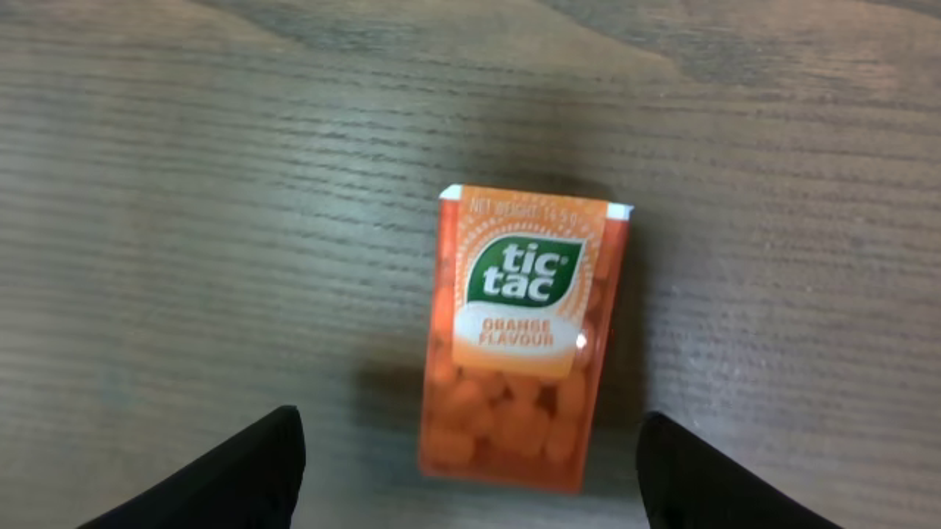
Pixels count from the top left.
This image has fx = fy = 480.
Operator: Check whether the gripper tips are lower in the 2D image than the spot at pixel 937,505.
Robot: no
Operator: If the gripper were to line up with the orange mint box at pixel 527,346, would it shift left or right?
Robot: right
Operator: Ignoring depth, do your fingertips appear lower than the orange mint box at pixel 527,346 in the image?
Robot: yes
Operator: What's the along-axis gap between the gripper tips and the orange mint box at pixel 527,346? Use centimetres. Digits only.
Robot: 0.9
